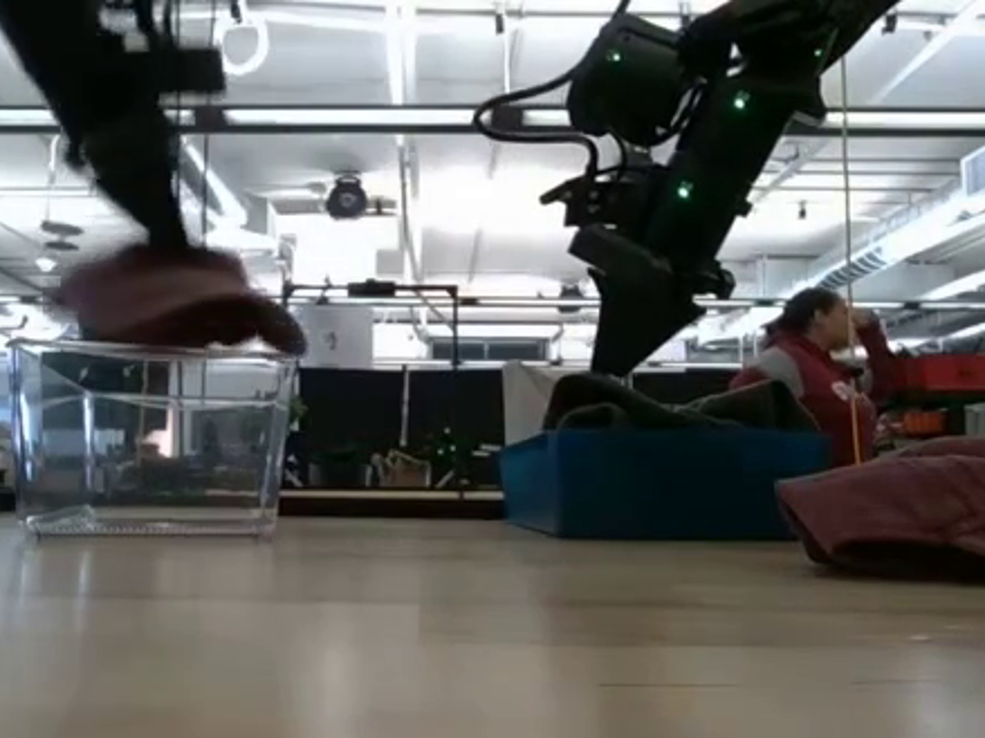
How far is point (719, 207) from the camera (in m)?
0.463
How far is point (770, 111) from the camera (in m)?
0.441
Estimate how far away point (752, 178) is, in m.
0.463
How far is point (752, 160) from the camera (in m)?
0.454
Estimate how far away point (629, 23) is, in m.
0.487
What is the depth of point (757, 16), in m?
0.436
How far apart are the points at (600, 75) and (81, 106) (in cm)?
32.1
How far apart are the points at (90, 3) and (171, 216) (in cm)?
12.8
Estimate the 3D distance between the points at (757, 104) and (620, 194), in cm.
9.4
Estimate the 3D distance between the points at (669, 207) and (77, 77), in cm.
36.9
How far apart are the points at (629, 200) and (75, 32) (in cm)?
35.2
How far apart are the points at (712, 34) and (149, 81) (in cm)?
34.4
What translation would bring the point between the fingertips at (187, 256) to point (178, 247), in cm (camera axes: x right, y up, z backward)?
-0.3, 0.4, 1.1
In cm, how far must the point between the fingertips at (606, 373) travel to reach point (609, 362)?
2.8
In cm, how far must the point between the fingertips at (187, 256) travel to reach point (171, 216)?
3.3
